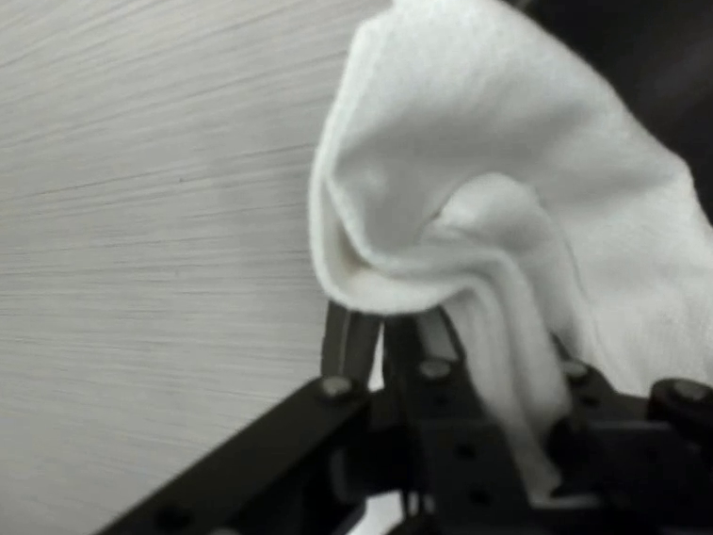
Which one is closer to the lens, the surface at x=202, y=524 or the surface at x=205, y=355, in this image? surface at x=202, y=524
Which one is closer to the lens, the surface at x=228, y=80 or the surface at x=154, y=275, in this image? surface at x=228, y=80
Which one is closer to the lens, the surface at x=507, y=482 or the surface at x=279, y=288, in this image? surface at x=507, y=482
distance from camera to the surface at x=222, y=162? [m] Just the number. 0.253
